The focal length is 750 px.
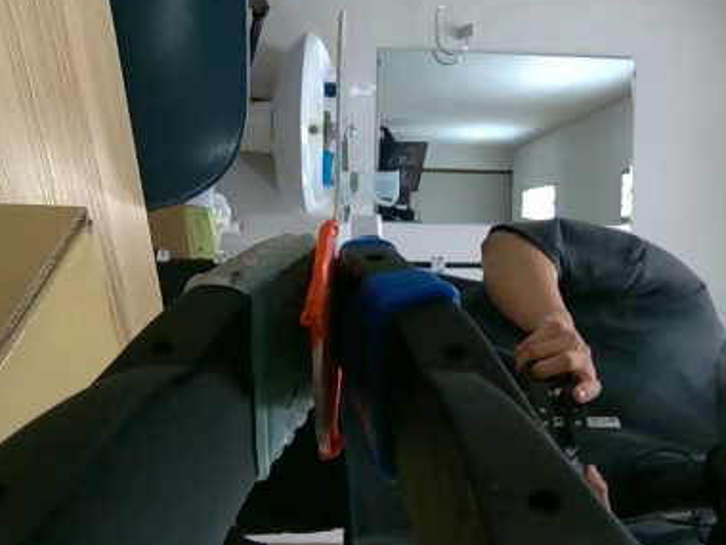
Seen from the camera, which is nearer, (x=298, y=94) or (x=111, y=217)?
(x=111, y=217)

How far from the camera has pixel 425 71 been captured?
116.64 inches

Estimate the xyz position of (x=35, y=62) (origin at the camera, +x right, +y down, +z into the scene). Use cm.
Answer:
(-17.1, -11.0, 39.4)

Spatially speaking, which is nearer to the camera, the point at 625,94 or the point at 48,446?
the point at 48,446

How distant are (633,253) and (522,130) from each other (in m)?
2.429

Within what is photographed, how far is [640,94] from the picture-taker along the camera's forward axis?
280.1 cm

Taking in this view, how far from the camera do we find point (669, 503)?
1004 millimetres

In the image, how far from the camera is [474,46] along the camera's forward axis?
2826 mm

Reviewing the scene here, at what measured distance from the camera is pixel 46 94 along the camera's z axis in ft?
1.349

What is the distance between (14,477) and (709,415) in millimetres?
1150

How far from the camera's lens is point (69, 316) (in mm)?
184

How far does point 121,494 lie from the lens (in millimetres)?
72

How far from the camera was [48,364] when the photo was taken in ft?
0.576

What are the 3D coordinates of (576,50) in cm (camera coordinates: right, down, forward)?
(81.7, -85.2, 280.3)

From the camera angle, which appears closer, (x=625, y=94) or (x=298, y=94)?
(x=298, y=94)

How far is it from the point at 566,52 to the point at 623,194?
591 mm

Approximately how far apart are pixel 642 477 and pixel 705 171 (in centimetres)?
210.4

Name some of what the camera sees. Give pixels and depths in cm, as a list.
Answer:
- person [639, 348]: 106.4 cm
